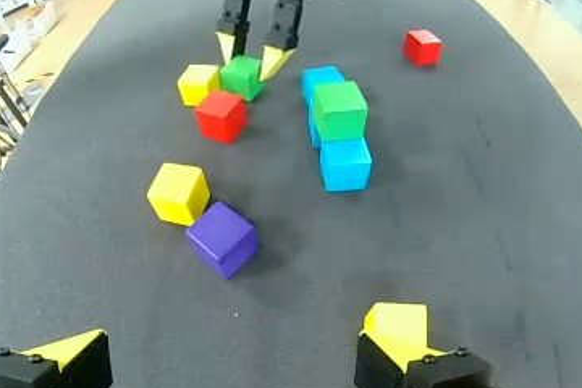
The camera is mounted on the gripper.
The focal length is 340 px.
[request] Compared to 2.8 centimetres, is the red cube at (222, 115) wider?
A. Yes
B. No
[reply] A
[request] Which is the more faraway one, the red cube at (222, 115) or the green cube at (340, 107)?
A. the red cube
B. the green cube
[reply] A
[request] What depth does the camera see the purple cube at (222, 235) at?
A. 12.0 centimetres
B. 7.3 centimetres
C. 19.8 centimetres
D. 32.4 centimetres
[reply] C
